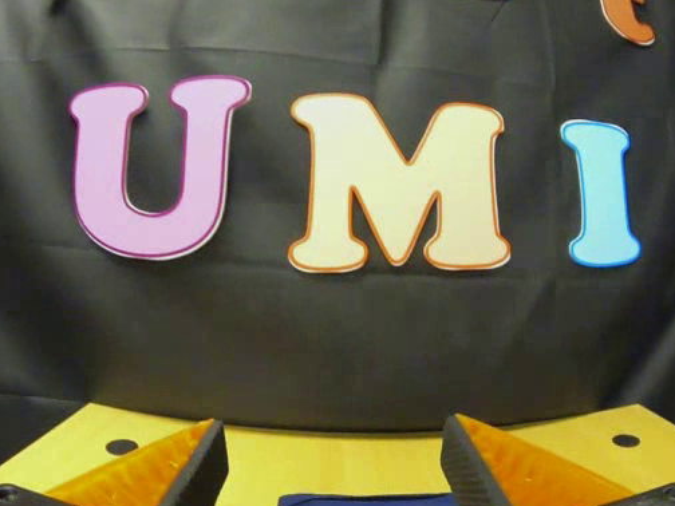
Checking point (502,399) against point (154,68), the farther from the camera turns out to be point (502,399).
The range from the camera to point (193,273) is 23.3 inches.
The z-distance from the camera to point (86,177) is 21.5 inches.
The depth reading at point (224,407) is 25.3 inches.
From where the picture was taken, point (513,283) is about 24.7 inches away.
